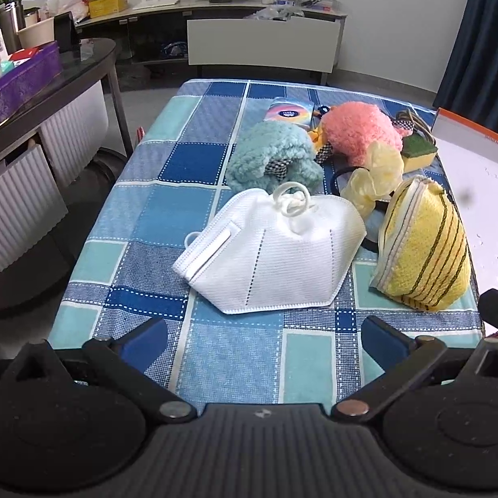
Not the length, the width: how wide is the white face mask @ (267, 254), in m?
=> approx. 0.097 meters
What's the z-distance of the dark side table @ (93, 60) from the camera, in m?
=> approx. 0.412 meters
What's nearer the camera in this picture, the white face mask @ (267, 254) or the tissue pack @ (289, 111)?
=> the white face mask
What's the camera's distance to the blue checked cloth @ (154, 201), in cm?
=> approx. 25.6 centimeters
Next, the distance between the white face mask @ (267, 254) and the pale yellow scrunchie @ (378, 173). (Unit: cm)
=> approx. 10.2 centimeters
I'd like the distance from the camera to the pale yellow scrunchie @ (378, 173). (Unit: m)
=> approx. 0.204 meters
